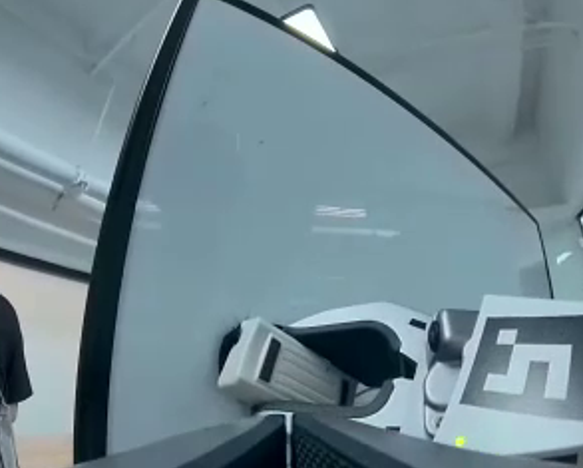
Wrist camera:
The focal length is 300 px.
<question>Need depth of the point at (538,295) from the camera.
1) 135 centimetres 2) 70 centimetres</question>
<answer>2)</answer>
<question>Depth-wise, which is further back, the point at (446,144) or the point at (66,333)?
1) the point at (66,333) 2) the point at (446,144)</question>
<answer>1)</answer>
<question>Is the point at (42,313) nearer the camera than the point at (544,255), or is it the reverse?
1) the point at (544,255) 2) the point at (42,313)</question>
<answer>1)</answer>
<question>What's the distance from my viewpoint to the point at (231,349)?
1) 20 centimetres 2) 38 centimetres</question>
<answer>1)</answer>
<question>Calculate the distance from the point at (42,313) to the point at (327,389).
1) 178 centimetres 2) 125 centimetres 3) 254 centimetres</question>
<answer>3)</answer>
